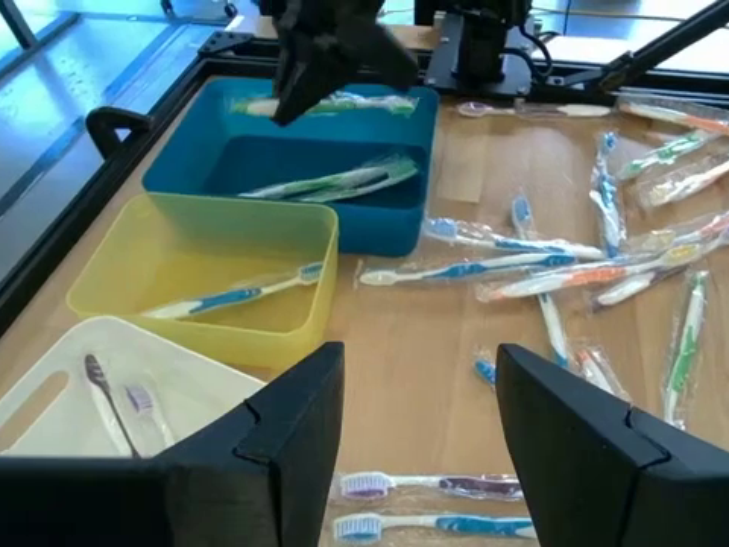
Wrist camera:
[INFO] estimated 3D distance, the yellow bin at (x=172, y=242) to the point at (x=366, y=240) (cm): 18
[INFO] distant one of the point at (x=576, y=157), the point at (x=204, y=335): point at (x=576, y=157)
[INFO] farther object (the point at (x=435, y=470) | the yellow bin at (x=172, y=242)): yellow bin at (x=172, y=242)
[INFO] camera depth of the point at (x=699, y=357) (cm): 37
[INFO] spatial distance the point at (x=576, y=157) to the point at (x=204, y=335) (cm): 42
